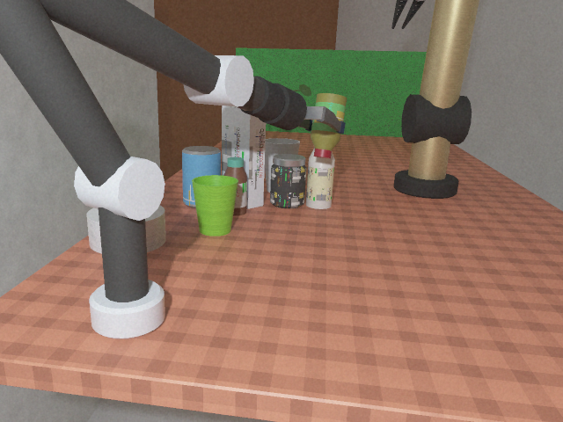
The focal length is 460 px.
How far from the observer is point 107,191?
40.3 cm

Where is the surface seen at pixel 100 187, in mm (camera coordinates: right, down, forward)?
(-165, -21, 408)

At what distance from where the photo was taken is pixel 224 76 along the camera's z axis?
50.6cm

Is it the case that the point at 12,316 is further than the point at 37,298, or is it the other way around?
the point at 37,298

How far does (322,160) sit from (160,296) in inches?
19.18

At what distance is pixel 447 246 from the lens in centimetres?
73.9

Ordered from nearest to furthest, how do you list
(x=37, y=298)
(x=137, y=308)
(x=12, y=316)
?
(x=137, y=308), (x=12, y=316), (x=37, y=298)

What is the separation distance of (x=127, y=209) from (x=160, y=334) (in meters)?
0.139

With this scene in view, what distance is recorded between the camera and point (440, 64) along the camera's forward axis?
941mm

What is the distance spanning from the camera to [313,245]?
715mm

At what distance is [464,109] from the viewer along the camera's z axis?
3.193 feet

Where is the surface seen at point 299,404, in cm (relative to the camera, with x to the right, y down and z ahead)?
(1.5, 16.4, 38.9)

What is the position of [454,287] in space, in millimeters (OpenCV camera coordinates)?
(221, 98, 603)

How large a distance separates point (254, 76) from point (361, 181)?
592mm

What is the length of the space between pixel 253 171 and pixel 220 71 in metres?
0.365

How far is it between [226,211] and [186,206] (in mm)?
184

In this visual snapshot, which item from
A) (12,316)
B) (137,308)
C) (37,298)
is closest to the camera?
(137,308)

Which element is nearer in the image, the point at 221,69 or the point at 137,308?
the point at 137,308

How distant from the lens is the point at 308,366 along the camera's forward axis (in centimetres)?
42.8

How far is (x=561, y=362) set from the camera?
1.503 ft

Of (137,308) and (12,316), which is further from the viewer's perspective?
(12,316)

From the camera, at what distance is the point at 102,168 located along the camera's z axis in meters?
0.395

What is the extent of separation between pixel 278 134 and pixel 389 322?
4.654 feet
